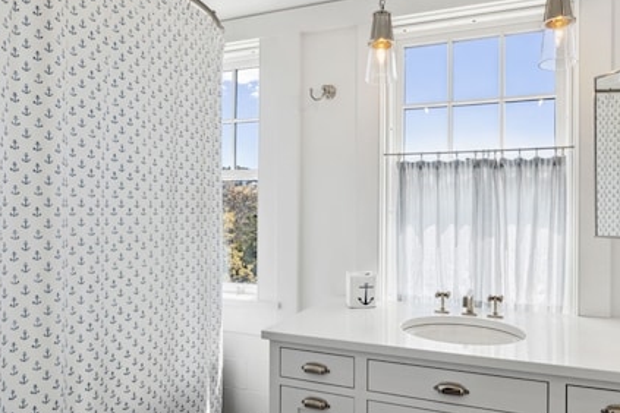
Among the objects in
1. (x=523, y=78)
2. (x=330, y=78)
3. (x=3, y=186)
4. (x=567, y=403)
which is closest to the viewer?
(x=567, y=403)

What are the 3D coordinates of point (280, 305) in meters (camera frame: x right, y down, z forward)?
(-0.14, 0.54, 2.24)

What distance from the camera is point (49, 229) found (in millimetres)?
1385

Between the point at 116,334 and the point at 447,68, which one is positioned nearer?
the point at 116,334

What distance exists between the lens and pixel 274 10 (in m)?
2.32

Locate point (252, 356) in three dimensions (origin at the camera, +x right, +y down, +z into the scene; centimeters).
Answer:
(-30, 84, 232)

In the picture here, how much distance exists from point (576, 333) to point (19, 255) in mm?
1827

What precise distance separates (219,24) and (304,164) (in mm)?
803

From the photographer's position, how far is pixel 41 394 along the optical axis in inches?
52.9

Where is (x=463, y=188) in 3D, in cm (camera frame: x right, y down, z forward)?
(73, -9, 184)

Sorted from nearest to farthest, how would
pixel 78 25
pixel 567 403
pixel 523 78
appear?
pixel 567 403 → pixel 78 25 → pixel 523 78

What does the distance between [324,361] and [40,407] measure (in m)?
0.87

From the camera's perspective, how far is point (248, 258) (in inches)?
96.9

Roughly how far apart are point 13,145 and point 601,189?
80.1 inches

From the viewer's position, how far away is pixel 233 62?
256 centimetres

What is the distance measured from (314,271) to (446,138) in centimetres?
97

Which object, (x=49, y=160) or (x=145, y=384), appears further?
(x=145, y=384)

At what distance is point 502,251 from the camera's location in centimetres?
175

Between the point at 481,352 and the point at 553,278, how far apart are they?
718 millimetres

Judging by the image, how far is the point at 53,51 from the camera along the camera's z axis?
1.41 metres

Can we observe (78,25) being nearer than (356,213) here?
Yes

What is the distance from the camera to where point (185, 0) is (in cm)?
192

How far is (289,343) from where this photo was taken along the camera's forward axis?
1.50 metres
